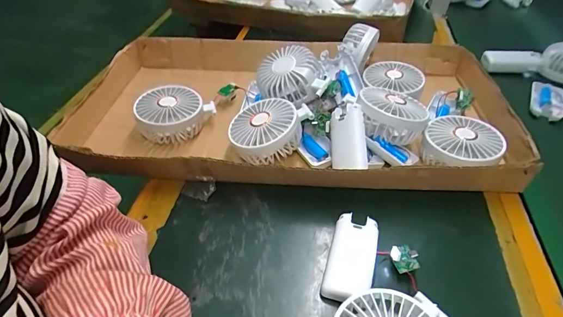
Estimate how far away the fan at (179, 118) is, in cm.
47.7
